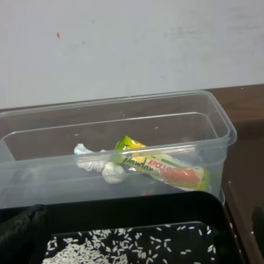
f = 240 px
- Are the gripper and the tub @ (98, 118) aligned to within 4.4 centimetres?
- No
- distance from camera to the tub @ (98, 118)? Answer in a sentence.
- The z-distance from the camera to the tub @ (98, 118) is 35.9 centimetres.
- Looking at the image, how far left or right of the fingertips is the black tray @ (135, 209)? Answer in a sentence.
- The side offset from the fingertips to the black tray @ (135, 209) works out to 1.7 centimetres left.
